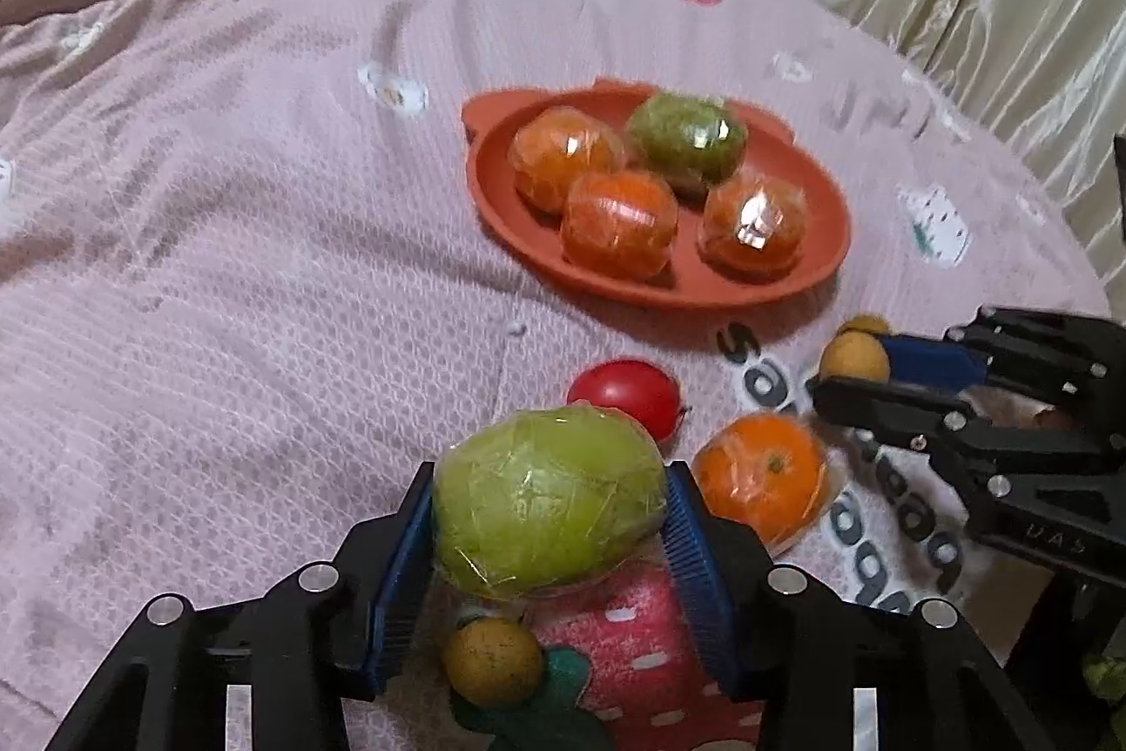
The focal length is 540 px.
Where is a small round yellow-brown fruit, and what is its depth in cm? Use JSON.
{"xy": [495, 662], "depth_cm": 10.5}
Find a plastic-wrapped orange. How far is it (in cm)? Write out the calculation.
Pixel: (620, 218)
Edges: (563, 212), (675, 231)
Span in the image = sqrt((675 - 563)^2 + (231 - 212)^2) = 114 px
Actual span: about 3.6 cm
Depth = focal length * actual span / span in the image = 540 * 3.6 / 114 = 17.1 cm
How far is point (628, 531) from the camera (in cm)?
9.6
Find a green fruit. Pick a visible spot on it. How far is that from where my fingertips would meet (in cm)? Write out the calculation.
Where the fingertips would meet: pixel (548, 489), depth: about 13.1 cm
Green fruit: pixel (548, 497), depth: about 9.3 cm
Forward = object depth - fingertip depth = 9.3 - 13.1 = -3.8 cm
Right of the fingertips: about 0.0 cm
Down from the fingertips: about -0.8 cm
Total distance = sqrt(forward^2 + right^2 + down^2) = sqrt((-3.8)^2 + 0.0^2 + (-0.8)^2) = 3.9 cm
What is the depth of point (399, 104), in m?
0.215
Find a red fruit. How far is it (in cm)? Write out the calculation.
Pixel: (635, 387)
Edges: (583, 373), (682, 414)
Span in the image = sqrt((682 - 583)^2 + (414 - 373)^2) = 107 px
Actual span: about 3.1 cm
Depth = focal length * actual span / span in the image = 540 * 3.1 / 107 = 15.6 cm
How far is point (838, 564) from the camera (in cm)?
14.7
